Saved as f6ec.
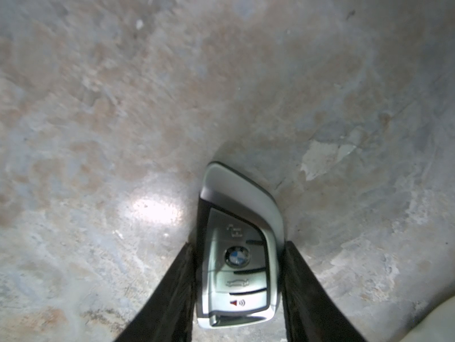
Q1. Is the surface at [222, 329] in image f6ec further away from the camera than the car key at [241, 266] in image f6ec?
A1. Yes.

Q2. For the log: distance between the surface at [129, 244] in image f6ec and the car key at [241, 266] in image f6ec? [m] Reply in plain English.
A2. The distance from the surface at [129, 244] in image f6ec to the car key at [241, 266] in image f6ec is 0.054 meters.

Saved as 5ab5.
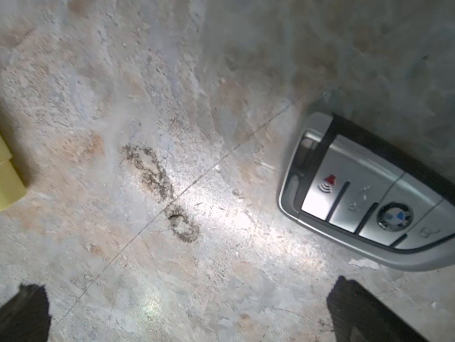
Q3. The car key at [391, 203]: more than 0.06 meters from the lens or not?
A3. Yes.

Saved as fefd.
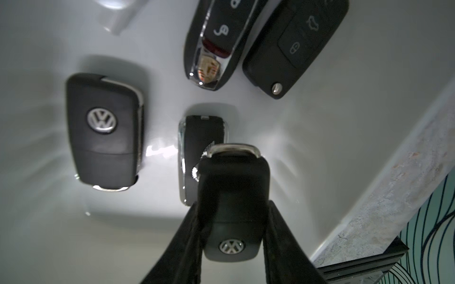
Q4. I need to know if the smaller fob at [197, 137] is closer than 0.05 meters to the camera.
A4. No.

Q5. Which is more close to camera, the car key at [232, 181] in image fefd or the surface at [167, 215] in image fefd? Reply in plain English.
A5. Comparing the car key at [232, 181] in image fefd with the surface at [167, 215] in image fefd, the nearer to the camera is the car key at [232, 181] in image fefd.

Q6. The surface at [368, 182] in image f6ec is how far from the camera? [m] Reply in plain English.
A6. The surface at [368, 182] in image f6ec lies at roughly 0.090 meters from the camera.

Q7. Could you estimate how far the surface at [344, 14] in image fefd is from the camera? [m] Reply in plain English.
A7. The camera is separated from the surface at [344, 14] in image fefd by 0.090 meters.

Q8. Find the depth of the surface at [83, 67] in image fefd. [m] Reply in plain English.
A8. The surface at [83, 67] in image fefd appears at a camera distance of 0.087 meters.

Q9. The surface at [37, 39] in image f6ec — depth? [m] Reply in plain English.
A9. The photo places the surface at [37, 39] in image f6ec at a depth of 0.072 meters.

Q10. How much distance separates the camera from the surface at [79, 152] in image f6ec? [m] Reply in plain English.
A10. The surface at [79, 152] in image f6ec is at a depth of 0.082 meters.

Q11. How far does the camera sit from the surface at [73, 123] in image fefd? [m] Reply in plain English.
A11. From the lens, the surface at [73, 123] in image fefd is about 0.082 meters away.

